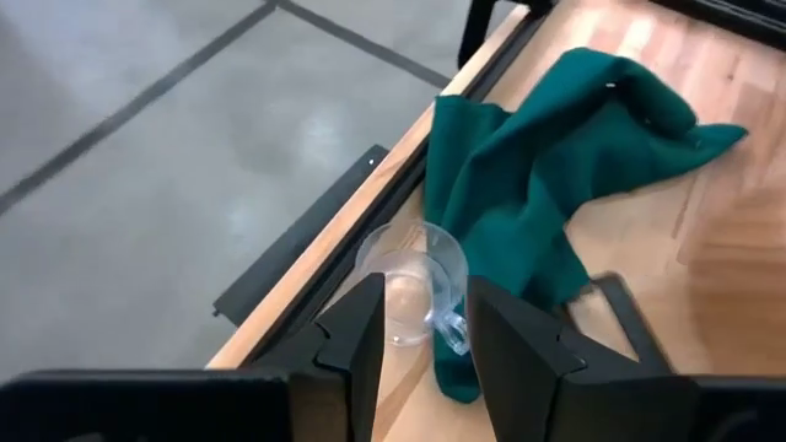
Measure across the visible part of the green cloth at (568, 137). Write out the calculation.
Real span ≈ 22.0 cm
Endpoints: (460, 241), (643, 67)
Span in pixels = √((643 - 460)² + (241 - 67)²) = 253 px
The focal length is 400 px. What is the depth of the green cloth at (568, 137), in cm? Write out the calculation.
Distance = focal length · real span / span in pixels = 400 · 22.0 / 253 = 34.8 cm
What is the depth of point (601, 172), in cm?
35.9
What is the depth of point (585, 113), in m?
0.356
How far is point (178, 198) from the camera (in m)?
1.353
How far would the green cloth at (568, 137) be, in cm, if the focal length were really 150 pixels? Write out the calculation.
Distance = focal length · real span / span in pixels = 150 · 22.0 / 253 = 13.0 cm
